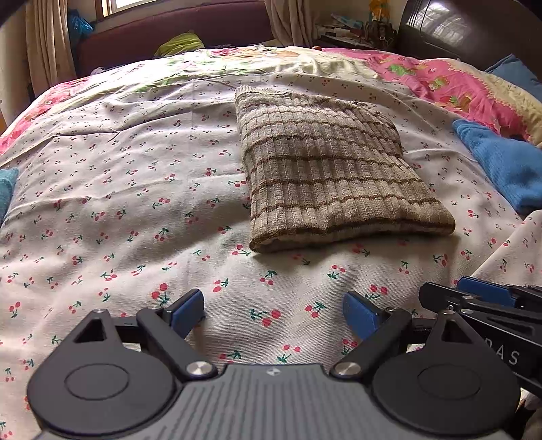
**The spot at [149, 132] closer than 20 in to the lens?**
yes

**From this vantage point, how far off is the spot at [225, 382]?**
around 2.2 in

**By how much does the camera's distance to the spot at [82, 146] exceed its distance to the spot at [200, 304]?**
around 7.1 in

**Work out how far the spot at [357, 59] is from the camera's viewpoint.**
around 27.1 in

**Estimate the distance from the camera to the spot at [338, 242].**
around 7.8 in

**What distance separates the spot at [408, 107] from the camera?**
around 16.2 in

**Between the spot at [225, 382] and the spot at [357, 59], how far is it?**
around 37.6 in

